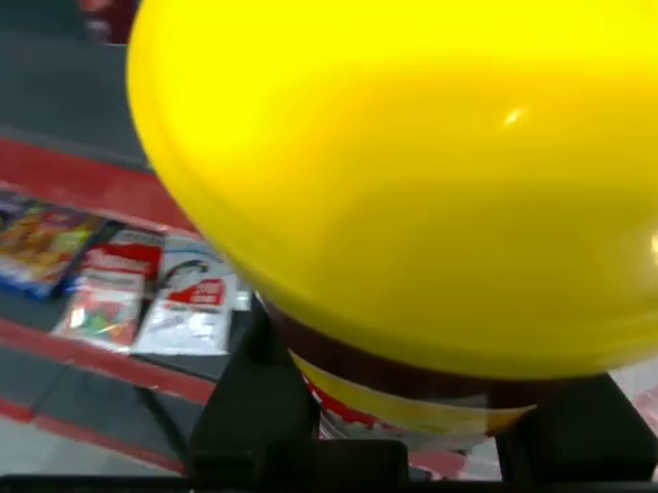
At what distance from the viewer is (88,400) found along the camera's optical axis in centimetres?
107.2

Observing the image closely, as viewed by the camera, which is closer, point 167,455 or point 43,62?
point 43,62

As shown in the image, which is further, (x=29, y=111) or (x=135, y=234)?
(x=135, y=234)

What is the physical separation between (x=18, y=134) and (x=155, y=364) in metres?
0.43

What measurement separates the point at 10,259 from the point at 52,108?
1.642ft

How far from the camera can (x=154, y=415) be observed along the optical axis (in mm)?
1036

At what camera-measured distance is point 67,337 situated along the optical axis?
2.329ft

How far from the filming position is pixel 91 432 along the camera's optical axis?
103.6 cm

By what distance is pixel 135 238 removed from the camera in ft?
2.58

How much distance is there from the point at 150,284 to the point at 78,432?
549 millimetres

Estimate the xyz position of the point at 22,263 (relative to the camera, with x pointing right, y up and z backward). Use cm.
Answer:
(-48.8, -2.7, -75.8)

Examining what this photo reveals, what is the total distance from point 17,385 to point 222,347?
694 millimetres

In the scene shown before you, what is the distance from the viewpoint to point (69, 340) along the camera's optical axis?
710 mm

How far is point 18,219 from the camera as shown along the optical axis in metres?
0.81

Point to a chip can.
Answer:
(472, 178)

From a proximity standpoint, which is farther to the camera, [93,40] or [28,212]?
[28,212]

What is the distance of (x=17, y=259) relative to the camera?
2.505ft

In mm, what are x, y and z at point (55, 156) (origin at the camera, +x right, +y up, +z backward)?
(-197, 65, -341)
